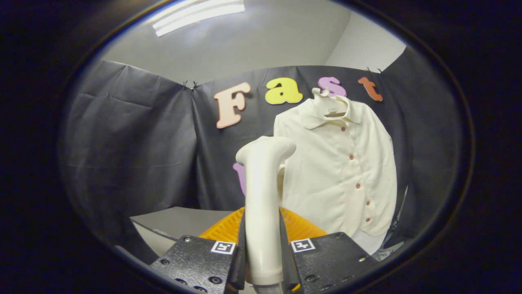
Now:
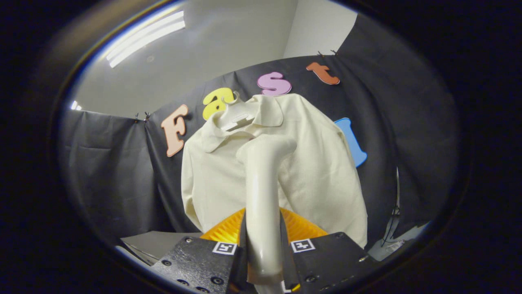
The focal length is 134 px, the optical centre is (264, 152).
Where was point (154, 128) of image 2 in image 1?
[204, 98]
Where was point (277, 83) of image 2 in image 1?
[335, 88]
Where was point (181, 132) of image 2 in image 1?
[239, 107]
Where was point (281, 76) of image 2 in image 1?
[338, 83]
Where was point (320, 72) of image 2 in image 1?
[368, 87]
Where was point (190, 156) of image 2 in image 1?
[285, 128]
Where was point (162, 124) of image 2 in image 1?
[216, 95]
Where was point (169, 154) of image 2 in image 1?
[219, 125]
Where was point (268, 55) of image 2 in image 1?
[315, 57]
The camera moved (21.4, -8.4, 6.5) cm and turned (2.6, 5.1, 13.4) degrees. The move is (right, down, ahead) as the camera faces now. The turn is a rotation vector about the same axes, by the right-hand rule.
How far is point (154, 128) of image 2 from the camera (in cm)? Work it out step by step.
Match in image 1: (204, 98)
Lens distortion: too large to triangulate
Depth by eye: about 72.0 cm
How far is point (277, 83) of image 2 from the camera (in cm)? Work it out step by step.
Match in image 1: (335, 88)
Lens distortion: too large to triangulate
Depth by eye: about 71.6 cm
